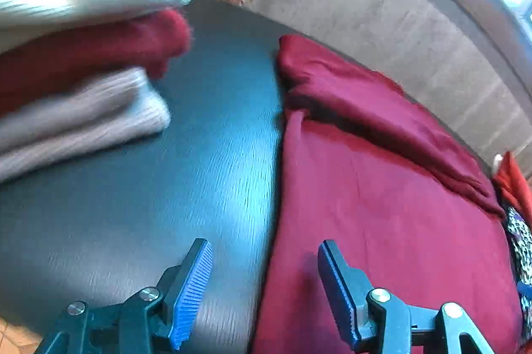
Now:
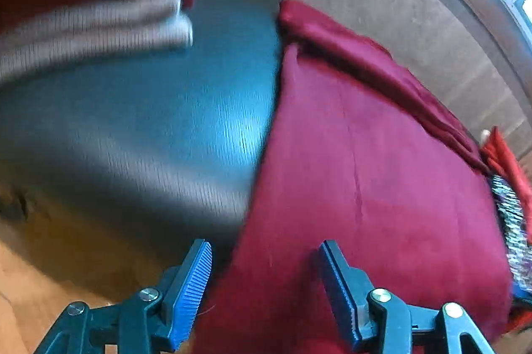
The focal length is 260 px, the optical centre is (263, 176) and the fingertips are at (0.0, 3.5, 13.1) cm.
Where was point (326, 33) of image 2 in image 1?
[332, 86]
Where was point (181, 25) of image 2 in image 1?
[150, 109]
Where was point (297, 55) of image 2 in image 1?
[300, 122]
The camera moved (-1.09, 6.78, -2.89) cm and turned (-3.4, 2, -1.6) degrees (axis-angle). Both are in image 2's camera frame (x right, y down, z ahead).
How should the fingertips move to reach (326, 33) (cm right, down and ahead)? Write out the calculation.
Same point in image 1: (332, 86)
Lens distortion: too large to triangulate
Depth by eye ≈ 27.4 cm
Right of the camera ≈ 7.6 cm
Down from the camera ≈ -17.3 cm
Offset = (right, down, depth) - fingertips = (7.6, -17.3, 27.4) - (0.0, 3.5, 13.1) = (7.6, -20.8, 14.3) cm
Would the fingertips close on that exact spot? no
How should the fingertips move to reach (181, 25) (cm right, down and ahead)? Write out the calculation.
Same point in image 1: (150, 109)
Lens distortion: too large to triangulate
Depth by eye ≈ 17.6 cm
Right of the camera ≈ -6.6 cm
Down from the camera ≈ -12.1 cm
Offset = (right, down, depth) - fingertips = (-6.6, -12.1, 17.6) - (0.0, 3.5, 13.1) = (-6.6, -15.6, 4.5) cm
Would the fingertips close on that exact spot? no
